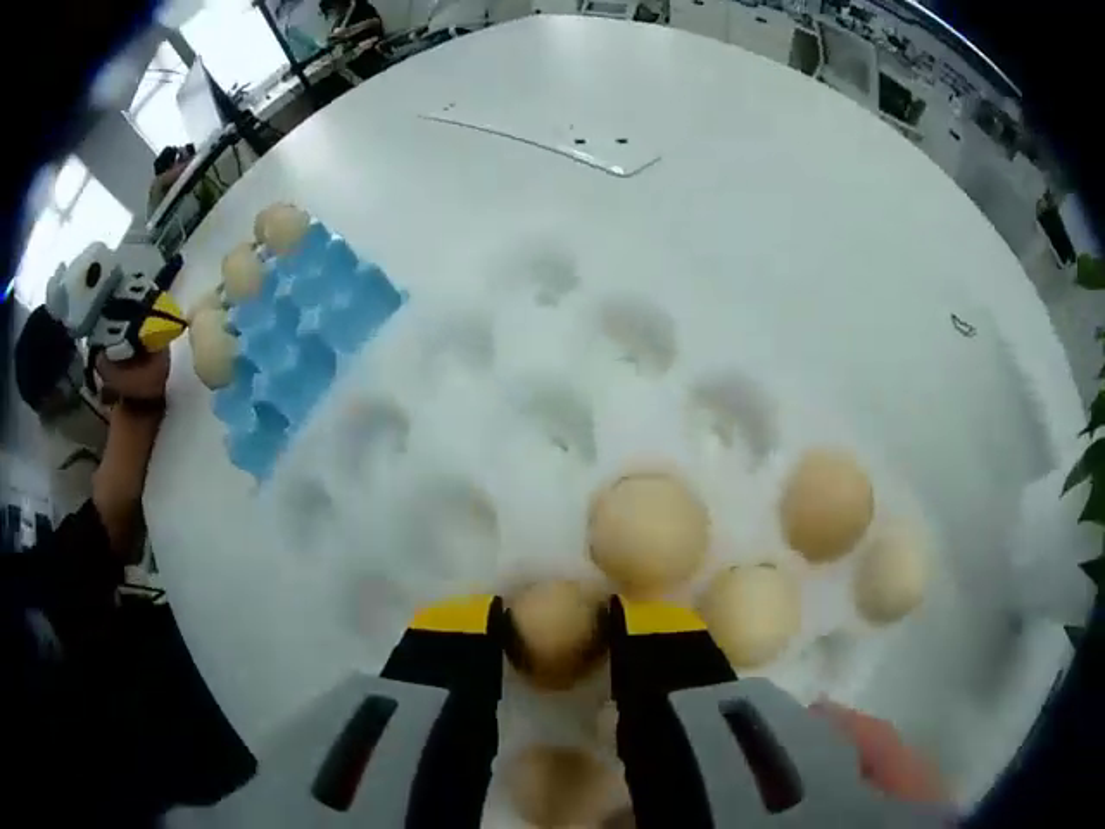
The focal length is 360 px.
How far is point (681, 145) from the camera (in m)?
0.215
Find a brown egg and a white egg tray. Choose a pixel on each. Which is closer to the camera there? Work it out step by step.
Brown egg: pixel (650, 525), depth ≈ 11.1 cm
White egg tray: pixel (454, 456), depth ≈ 13.7 cm
Compare the depths: 11.1 < 13.7
Closer: brown egg
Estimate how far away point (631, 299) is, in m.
0.148
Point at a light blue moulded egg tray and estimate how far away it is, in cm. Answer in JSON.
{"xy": [323, 301], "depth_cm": 17.3}
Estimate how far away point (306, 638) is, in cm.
15.1
